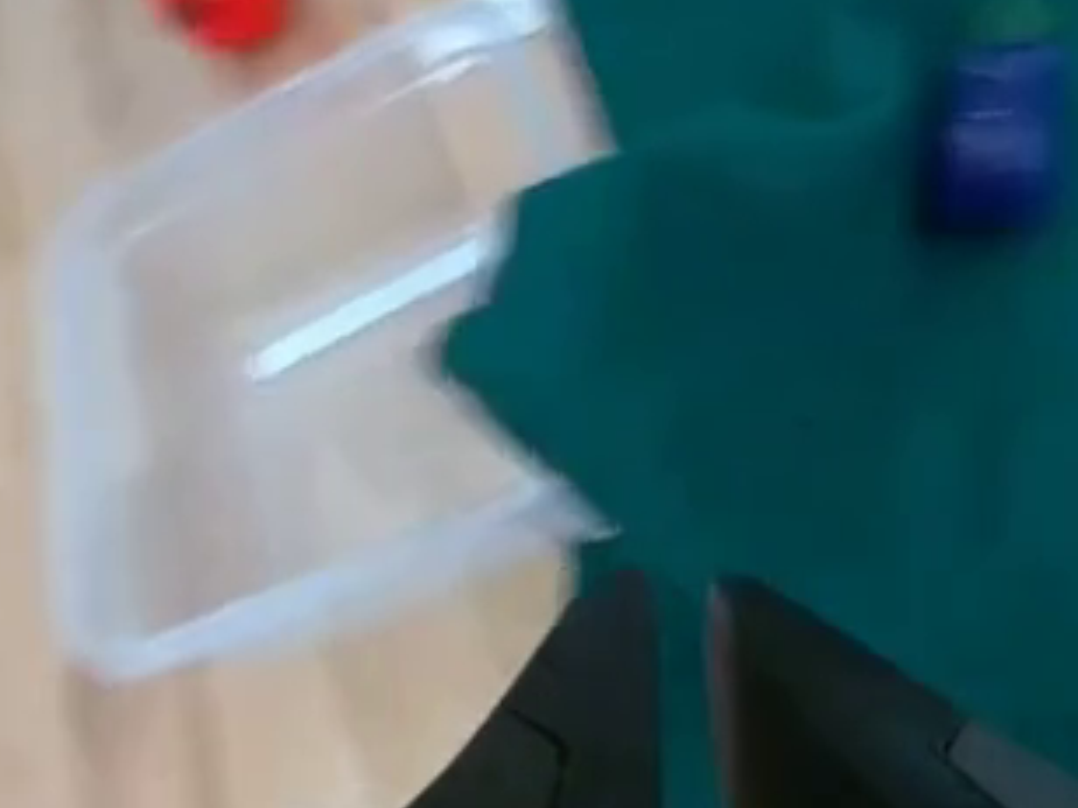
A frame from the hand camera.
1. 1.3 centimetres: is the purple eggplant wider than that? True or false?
true
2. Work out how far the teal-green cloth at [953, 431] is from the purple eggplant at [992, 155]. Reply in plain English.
Approximately 7.2 centimetres.
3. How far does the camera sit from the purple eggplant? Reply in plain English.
I'd say 29.4 centimetres.
